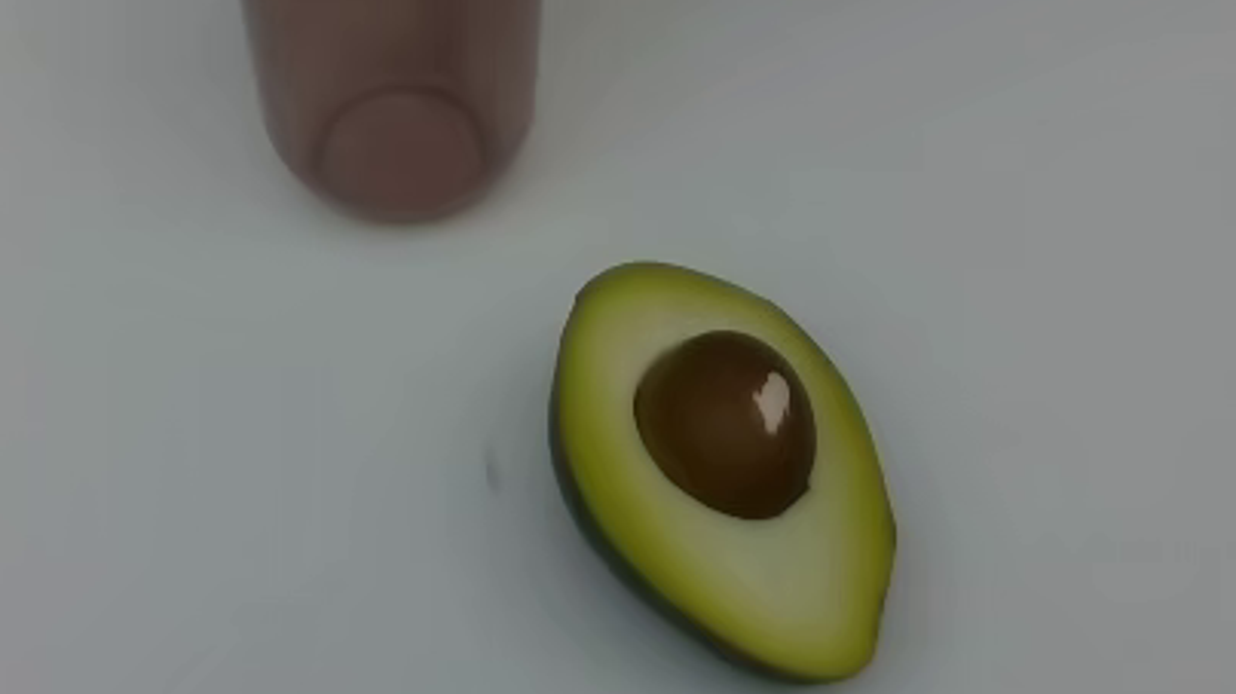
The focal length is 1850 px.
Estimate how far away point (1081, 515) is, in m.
0.40
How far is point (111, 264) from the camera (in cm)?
44.0
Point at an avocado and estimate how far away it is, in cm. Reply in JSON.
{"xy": [714, 441], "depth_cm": 36.0}
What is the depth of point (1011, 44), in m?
0.48
